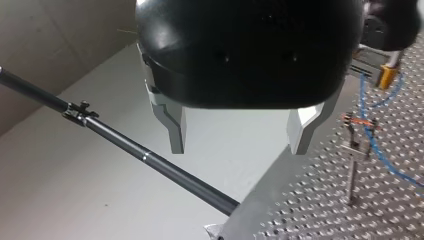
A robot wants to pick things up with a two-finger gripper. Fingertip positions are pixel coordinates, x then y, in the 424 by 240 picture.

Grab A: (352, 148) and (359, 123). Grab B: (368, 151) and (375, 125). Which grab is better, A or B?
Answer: A

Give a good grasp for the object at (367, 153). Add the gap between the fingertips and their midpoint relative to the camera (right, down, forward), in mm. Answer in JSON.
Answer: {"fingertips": [[323, 142], [373, 132]], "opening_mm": 56, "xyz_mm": [153, 12, 350]}

